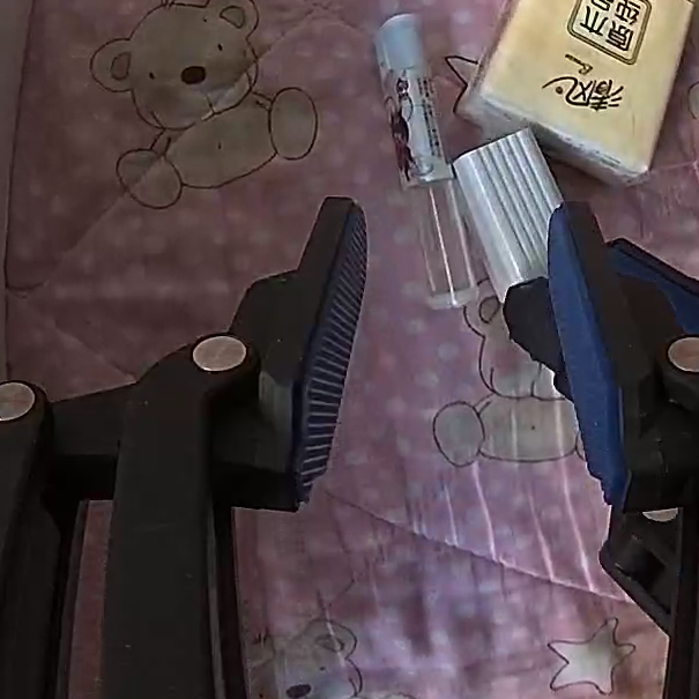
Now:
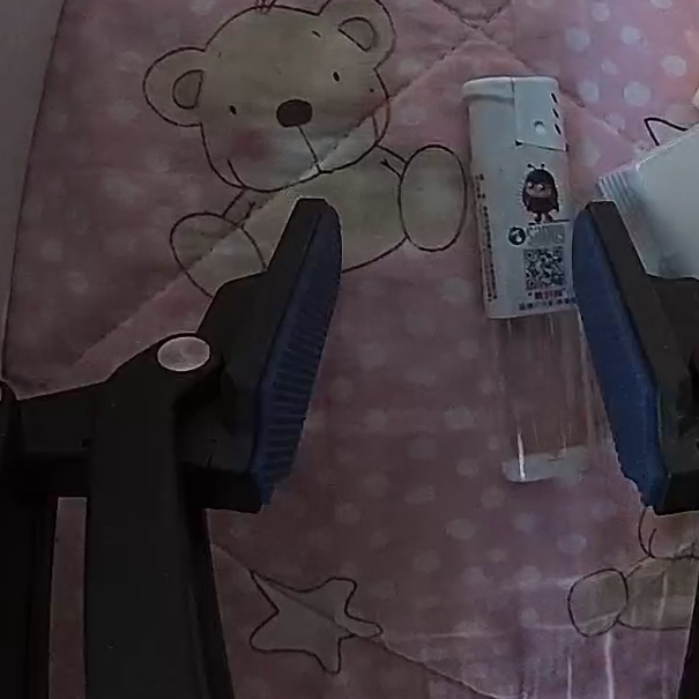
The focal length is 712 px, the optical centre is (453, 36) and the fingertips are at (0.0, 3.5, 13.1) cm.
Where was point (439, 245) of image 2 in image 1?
[299, 154]
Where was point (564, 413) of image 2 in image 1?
[410, 273]
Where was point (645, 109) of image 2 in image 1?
[443, 51]
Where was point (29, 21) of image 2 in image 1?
[10, 32]
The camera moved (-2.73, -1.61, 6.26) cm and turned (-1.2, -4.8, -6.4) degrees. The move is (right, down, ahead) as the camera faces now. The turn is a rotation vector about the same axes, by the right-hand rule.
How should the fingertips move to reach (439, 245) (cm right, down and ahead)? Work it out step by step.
In image 1: (299, 154)
Lens distortion: small
Without the rotation = (299, 154) rotated by (1.2, 4.8, 6.4) degrees = (350, 123)
Parallax in y = 123 - 245 = -122 px
Pixels from centre = 123 - 36 = 87 px
Depth = (focal length · move down - pixels from centre · move ahead) / parallax = (712 · (-1.61) - 87 · 6.26) / (-122) = (-1146.32 - 544.62) / (-122) = -1690.94 / (-122) = 13.9 cm
Right of the camera = (x - centre x) · depth / focal length = (439 - 453) · 13.9 / 712 = -0.3 cm
Down from the camera = (y - centre y) · depth / focal length = (245 - 36) · 13.9 / 712 = 4.1 cm
From the fingertips = (right, down, depth) - fingertips = (-0.3, 4.1, 13.9) - (0.0, 3.5, 13.1) = (-0.3, 0.6, 0.8) cm
Would the fingertips close on that exact spot? maybe
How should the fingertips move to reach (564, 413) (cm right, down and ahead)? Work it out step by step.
In image 1: (410, 273)
Lens distortion: too large to triangulate
Estimated depth ≈ 12.9 cm
Right of the camera ≈ 2.2 cm
Down from the camera ≈ 7.7 cm
From the fingertips = (right, down, depth) - fingertips = (2.2, 7.7, 12.9) - (0.0, 3.5, 13.1) = (2.2, 4.2, -0.2) cm
Would the fingertips close on that exact spot? no
